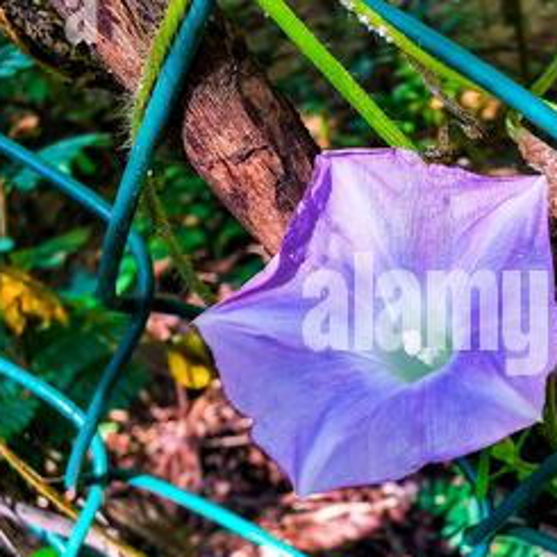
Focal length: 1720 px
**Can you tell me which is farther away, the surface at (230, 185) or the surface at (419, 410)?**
surface at (230, 185)

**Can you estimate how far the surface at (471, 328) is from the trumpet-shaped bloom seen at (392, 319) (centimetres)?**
2.0

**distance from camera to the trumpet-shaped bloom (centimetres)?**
31.1

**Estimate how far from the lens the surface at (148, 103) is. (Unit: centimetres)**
32.7

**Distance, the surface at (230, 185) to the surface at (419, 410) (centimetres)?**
8.5

